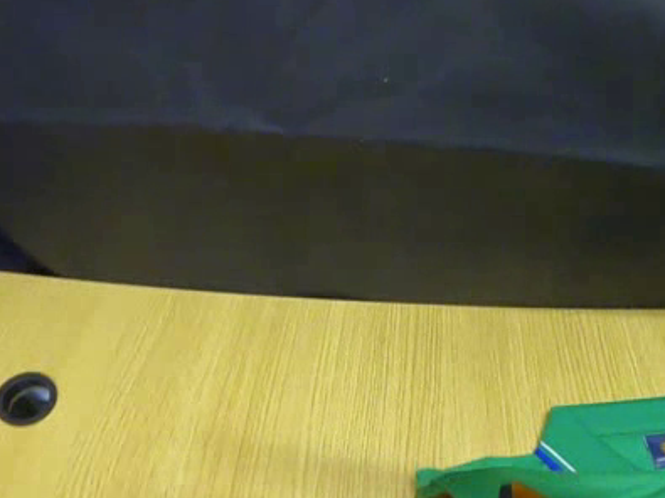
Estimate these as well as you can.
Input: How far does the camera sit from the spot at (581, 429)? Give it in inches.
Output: Approximately 11.9 inches
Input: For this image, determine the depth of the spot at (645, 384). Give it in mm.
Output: Approximately 319 millimeters
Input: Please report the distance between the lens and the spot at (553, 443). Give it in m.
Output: Approximately 0.300 meters
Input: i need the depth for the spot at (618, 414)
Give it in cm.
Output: Approximately 30.4 centimeters
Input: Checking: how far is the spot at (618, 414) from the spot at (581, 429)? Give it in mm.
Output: Approximately 30 millimeters
